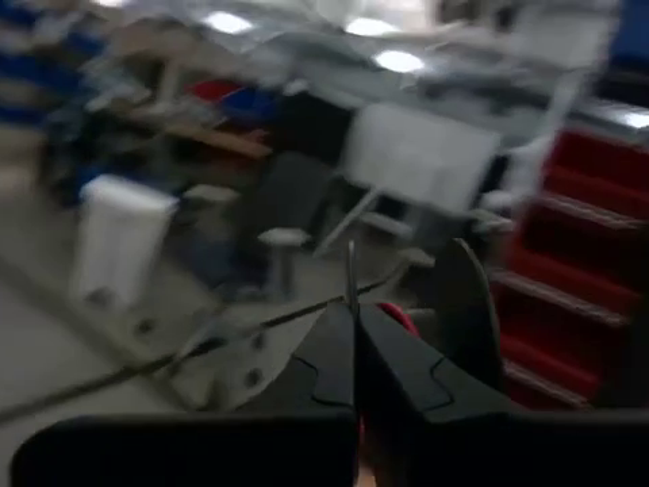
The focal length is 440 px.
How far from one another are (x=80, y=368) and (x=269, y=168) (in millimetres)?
1286

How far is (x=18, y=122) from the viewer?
180.55 inches

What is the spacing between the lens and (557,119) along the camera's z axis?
1.701 meters

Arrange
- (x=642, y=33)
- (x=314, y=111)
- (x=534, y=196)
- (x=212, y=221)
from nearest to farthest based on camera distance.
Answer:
1. (x=642, y=33)
2. (x=534, y=196)
3. (x=212, y=221)
4. (x=314, y=111)

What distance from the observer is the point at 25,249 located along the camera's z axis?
103.66 inches

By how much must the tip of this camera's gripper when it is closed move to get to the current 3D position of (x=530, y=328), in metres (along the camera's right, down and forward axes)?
(0.765, 0.298, 1.534)

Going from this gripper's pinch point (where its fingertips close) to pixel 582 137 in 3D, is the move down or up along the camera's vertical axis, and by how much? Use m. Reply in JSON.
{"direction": "up", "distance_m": 0.425}

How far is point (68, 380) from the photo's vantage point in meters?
1.675

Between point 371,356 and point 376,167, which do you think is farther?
point 376,167

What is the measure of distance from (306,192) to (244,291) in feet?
1.811

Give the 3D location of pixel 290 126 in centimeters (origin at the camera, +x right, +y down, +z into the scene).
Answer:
(-35.5, -119.8, 449.1)

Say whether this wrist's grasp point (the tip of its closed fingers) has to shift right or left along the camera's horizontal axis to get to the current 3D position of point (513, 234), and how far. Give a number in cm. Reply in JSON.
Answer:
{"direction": "right", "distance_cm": 69.8}

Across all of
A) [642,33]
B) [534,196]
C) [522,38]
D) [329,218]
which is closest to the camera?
[642,33]

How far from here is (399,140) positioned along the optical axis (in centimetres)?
458.1

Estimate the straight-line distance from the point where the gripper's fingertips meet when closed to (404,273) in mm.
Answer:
2822

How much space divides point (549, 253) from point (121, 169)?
9.989ft

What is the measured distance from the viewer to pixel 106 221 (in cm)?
223.1

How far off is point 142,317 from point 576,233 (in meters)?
2.083

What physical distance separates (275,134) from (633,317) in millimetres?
4335

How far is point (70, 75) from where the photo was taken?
4741 mm

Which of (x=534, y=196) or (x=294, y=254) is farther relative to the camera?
(x=294, y=254)

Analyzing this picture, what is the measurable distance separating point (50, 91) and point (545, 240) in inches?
200.27

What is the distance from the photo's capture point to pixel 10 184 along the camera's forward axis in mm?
3707

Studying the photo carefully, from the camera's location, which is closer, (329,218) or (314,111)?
(314,111)

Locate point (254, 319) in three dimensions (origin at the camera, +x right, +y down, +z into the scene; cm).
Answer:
(-43.8, 47.9, 273.9)

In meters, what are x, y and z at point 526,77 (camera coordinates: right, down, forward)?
(1.883, -1.545, 4.088)

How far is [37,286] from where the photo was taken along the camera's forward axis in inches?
89.65
